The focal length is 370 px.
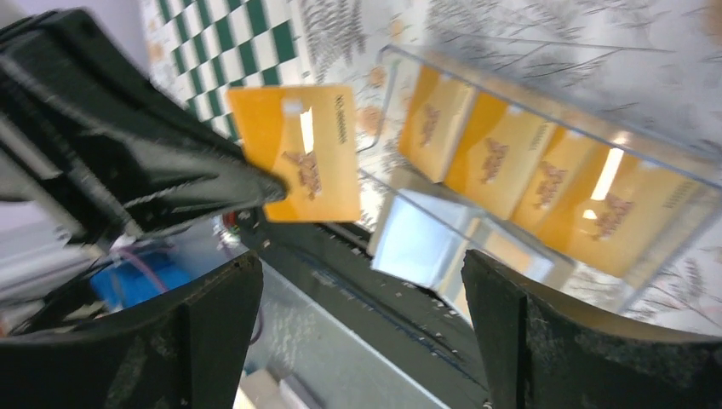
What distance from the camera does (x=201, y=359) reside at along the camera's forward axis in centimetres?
9.3

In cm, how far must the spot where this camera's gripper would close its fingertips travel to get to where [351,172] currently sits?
4.9

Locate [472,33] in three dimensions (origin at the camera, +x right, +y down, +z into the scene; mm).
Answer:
(76, -124, 260)

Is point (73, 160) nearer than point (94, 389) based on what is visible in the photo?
No

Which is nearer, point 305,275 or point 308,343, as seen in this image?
point 305,275

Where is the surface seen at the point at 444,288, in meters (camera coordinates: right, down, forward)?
(0.074, 0.073, 0.337)

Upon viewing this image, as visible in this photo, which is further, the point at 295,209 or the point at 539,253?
the point at 539,253

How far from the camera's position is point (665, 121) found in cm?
20.5

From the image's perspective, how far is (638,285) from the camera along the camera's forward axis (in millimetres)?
239

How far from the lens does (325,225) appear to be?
0.444 meters

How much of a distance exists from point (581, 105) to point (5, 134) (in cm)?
29.4

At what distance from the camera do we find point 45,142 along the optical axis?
0.505 feet

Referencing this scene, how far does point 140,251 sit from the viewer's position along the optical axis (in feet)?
2.926

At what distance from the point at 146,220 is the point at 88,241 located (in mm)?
27

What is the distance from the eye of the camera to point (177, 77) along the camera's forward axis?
577mm

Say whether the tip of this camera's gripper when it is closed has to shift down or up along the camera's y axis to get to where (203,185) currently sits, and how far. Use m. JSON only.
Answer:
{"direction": "up", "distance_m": 0.031}

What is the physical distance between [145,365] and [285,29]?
0.382 m

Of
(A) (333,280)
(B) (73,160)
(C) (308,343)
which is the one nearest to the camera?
(B) (73,160)

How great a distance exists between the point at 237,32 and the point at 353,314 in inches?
14.54

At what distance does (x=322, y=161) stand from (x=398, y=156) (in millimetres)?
167

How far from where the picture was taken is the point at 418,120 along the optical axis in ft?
0.958

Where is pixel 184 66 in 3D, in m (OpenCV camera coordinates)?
(-0.272, -0.214, 0.552)

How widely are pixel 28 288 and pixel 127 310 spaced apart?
86.9 centimetres

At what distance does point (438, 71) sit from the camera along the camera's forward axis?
26.9 centimetres

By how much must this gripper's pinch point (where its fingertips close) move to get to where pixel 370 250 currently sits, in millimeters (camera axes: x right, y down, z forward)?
(7, 23, 223)

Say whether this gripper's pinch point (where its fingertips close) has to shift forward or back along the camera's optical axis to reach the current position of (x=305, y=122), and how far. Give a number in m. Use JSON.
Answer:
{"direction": "forward", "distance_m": 0.019}

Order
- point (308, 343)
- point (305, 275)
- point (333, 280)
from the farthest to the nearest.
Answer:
1. point (308, 343)
2. point (305, 275)
3. point (333, 280)
